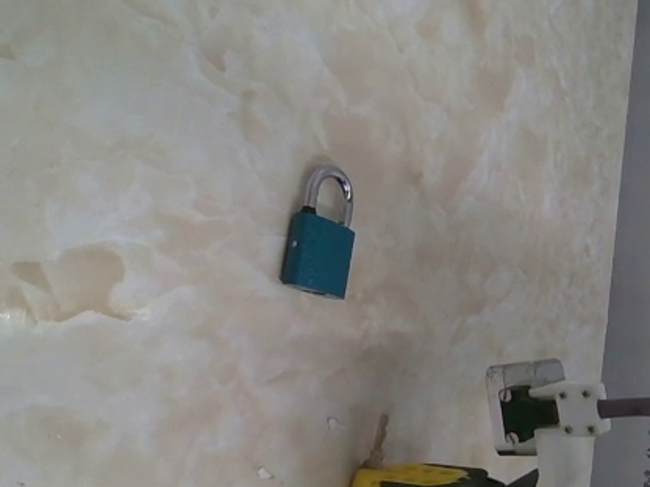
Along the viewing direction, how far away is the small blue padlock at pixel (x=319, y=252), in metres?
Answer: 0.29 m
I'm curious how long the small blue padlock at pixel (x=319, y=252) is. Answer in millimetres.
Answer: 65 mm
